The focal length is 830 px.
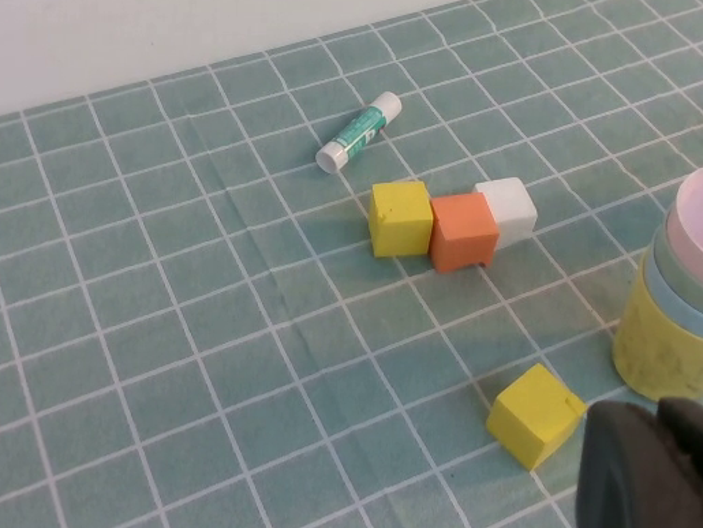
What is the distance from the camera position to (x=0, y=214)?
21.26 inches

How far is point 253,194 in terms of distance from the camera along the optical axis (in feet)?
1.851

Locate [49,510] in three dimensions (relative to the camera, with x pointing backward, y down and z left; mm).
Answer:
(-425, 126, 154)

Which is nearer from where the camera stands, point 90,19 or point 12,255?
point 12,255

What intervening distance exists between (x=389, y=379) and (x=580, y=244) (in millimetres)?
170

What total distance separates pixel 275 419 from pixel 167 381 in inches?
2.61

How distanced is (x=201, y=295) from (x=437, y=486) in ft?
0.597

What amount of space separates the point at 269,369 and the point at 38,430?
0.129 m

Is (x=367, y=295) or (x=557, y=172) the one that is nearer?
(x=367, y=295)

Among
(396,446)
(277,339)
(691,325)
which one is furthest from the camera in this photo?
(277,339)

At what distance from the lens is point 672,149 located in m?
0.624

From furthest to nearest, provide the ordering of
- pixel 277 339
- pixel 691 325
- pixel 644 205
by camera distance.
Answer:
pixel 644 205, pixel 277 339, pixel 691 325

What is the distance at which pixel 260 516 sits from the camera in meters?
0.431

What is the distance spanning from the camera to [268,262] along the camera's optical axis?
529 millimetres

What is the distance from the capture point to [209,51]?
63.9 centimetres

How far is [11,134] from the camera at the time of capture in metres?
0.584

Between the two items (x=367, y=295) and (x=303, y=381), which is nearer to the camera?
(x=303, y=381)

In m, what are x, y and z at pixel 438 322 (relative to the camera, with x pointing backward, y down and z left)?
(-0.510, 0.036, -0.053)

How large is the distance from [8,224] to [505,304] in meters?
0.323

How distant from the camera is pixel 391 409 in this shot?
0.472m

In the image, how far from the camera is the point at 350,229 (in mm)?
550

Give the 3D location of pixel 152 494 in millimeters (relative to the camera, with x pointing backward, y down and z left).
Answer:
(-434, 120, 104)

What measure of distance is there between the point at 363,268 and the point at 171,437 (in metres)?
0.161
